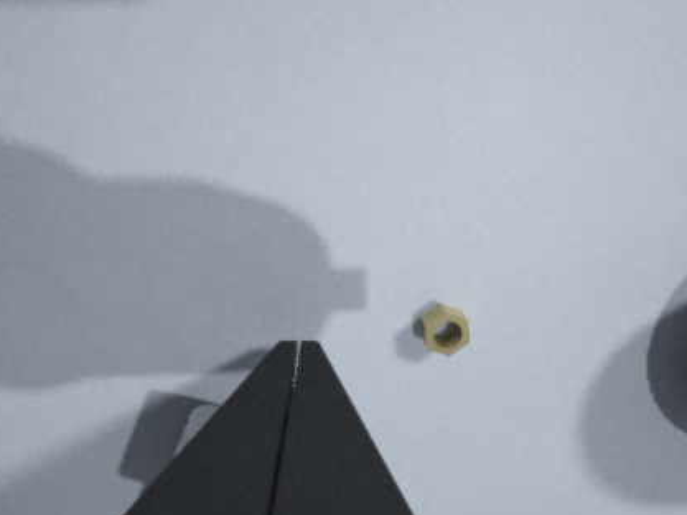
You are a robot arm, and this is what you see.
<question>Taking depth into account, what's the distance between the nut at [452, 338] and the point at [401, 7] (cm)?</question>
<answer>9.4 cm.</answer>
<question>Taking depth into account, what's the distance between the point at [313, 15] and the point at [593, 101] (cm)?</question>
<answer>7.8 cm.</answer>
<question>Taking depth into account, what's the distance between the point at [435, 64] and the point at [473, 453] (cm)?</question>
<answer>12.6 cm.</answer>
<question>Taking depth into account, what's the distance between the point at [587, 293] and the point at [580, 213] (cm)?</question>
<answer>2.7 cm.</answer>
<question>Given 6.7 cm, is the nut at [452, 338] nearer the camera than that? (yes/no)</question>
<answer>No.</answer>
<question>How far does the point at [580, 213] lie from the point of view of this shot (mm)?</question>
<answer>151 mm.</answer>
